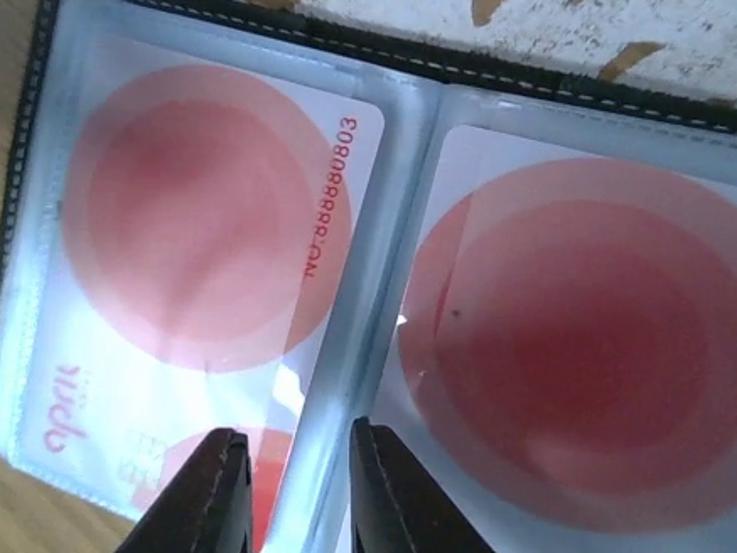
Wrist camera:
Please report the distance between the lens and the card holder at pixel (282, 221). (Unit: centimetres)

I'd estimate 11.0 centimetres.

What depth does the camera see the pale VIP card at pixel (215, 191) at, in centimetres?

11.3 centimetres, roughly.

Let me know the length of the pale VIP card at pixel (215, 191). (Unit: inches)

About 3.4 inches, I think.

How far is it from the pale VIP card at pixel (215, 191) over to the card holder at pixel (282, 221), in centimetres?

Close to 1.3 centimetres.

